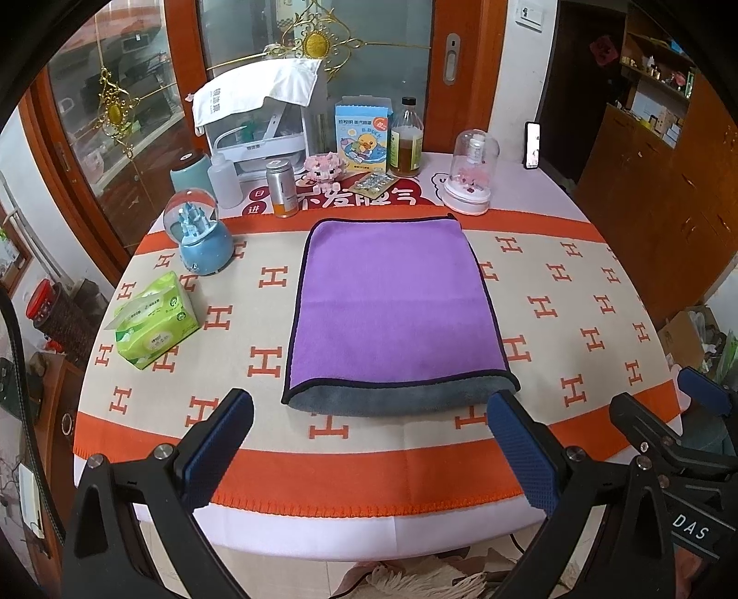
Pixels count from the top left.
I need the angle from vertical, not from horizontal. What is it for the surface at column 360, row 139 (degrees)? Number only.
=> 1
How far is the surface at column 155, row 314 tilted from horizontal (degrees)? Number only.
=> 10
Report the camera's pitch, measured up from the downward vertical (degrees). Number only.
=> 37
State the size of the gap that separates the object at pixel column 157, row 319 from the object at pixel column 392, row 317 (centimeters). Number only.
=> 15
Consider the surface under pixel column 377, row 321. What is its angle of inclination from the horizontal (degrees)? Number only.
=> 1
